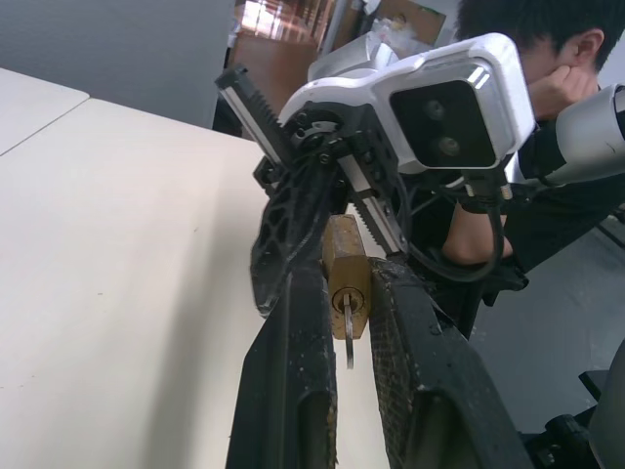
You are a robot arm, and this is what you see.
The vector from the key seen at (x=349, y=337) to the spot at pixel (x=145, y=433) has a length of 16.5 centimetres.
Of the spot at pixel (x=223, y=225) and the key seen at (x=349, y=337), the one in front from the camera's view is the key seen at (x=349, y=337).
A straight line from the spot at pixel (x=223, y=225) to the spot at pixel (x=378, y=338) would be 30.6 centimetres long.
